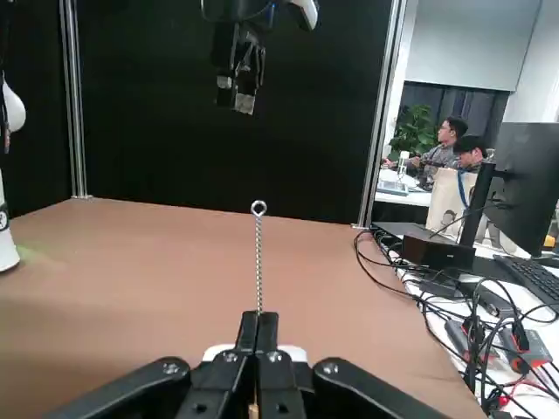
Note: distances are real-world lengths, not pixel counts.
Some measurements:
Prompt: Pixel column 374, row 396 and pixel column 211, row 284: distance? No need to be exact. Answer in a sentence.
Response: The estimated distance from pixel column 211, row 284 to pixel column 374, row 396 is 73 cm.

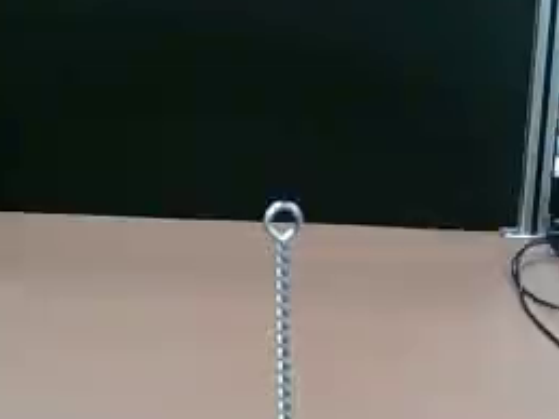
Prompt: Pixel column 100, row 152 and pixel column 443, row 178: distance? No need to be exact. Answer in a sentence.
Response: The estimated distance from pixel column 443, row 178 to pixel column 100, row 152 is 54 cm.

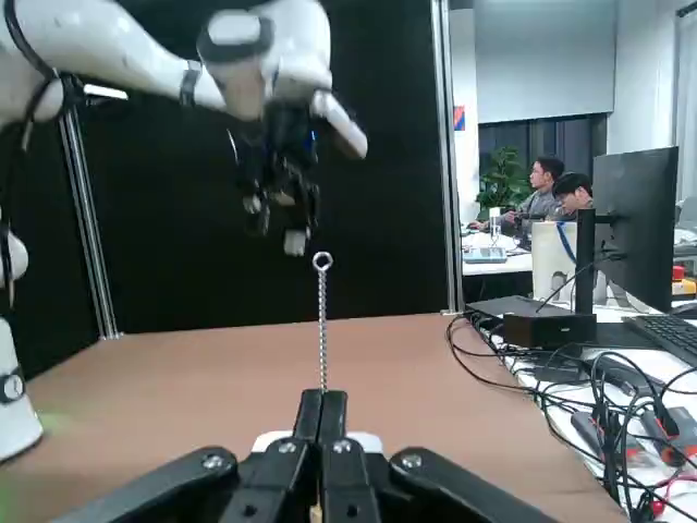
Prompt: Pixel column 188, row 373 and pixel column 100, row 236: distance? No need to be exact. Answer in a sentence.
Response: The estimated distance from pixel column 100, row 236 to pixel column 188, row 373 is 60 cm.

